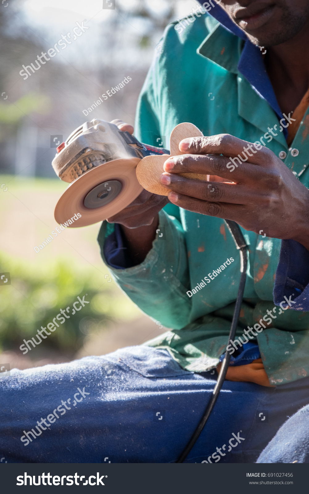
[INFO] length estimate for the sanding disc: 12.7cm
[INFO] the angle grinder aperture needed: 11.0cm
